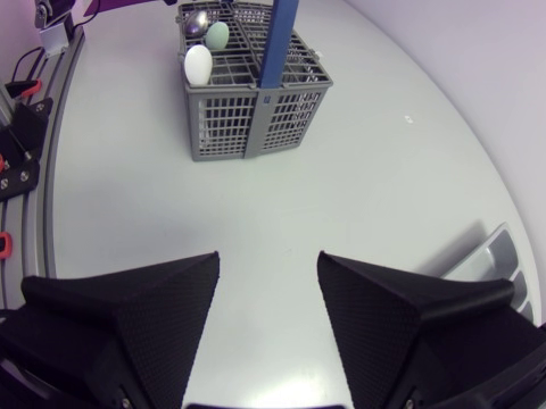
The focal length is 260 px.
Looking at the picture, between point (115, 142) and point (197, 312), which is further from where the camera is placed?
point (115, 142)

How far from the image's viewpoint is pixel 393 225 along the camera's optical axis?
0.33 m

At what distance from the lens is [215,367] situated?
0.21m

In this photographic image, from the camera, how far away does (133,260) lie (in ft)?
0.79

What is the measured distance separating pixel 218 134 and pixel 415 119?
0.41 meters

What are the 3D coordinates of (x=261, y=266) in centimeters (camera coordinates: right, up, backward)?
(-1.3, -6.6, -27.0)

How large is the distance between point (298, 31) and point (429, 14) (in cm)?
42.6

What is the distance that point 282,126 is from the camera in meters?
0.30

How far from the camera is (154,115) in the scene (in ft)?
1.07

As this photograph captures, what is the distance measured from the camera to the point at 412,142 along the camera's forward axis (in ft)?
1.38

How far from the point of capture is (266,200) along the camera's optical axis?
30.6 cm

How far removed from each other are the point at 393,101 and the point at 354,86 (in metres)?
0.09

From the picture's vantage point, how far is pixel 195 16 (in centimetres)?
22.2

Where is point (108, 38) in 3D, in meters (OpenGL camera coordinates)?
(-0.363, 0.361, -0.394)

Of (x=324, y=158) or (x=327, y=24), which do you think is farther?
(x=327, y=24)

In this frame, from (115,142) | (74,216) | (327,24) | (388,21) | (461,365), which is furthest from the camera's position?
(388,21)

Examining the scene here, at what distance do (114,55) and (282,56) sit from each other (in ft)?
1.31

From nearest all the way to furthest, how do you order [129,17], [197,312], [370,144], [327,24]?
[197,312] → [370,144] → [129,17] → [327,24]

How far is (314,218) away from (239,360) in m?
0.18

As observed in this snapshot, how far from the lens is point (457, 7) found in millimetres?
404

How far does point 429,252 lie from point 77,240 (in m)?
0.46

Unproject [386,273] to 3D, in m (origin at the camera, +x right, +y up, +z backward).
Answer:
(0.037, -0.023, -0.076)

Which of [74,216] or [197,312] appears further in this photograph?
[74,216]
